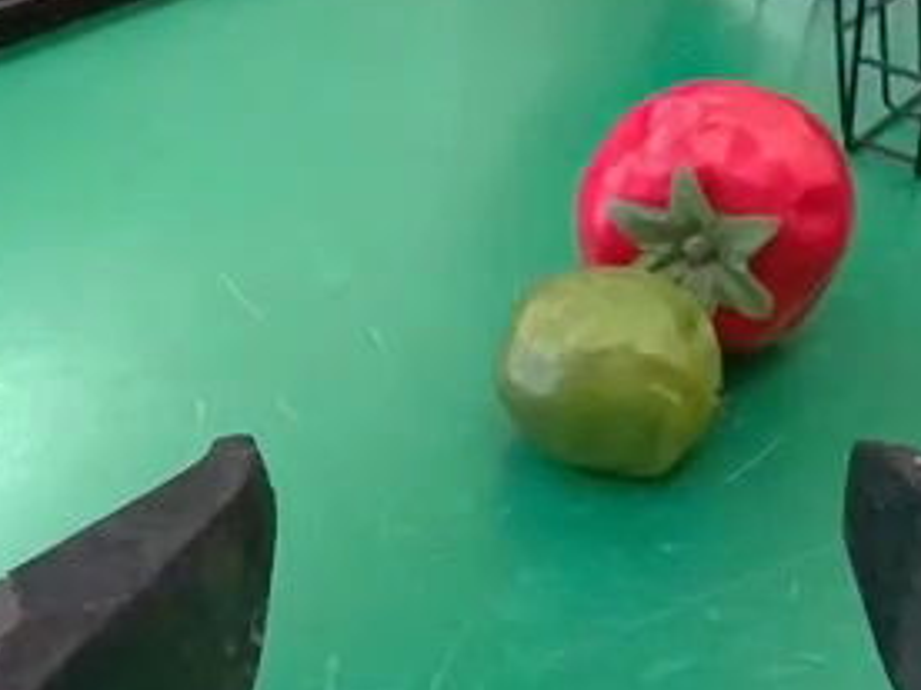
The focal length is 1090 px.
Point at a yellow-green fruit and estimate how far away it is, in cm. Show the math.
Position in the image: (608, 375)
Edge pixels: (504, 342), (714, 394)
Apparent size = sqrt((714 - 504)^2 + (394 - 342)^2) = 216 px
Real size ≈ 4.8 cm
Distance = focal length * real size / apparent size = 1090 * 4.8 / 216 = 24.2 cm
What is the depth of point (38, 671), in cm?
6.1
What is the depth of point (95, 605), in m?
0.07
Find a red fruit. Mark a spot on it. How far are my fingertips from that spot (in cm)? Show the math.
Where the fingertips would meet: at (566, 486), depth ≈ 11.0 cm
Red fruit: at (712, 201), depth ≈ 25.0 cm
Forward = object depth - fingertip depth = 25.0 - 11.0 = 14.0 cm
Right of the fingertips ≈ 4.7 cm
Down from the fingertips ≈ -4.1 cm
Distance = sqrt(forward^2 + right^2 + down^2) = sqrt(14.0^2 + 4.7^2 + (-4.1)^2) = 15.3 cm
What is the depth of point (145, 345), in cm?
30.2
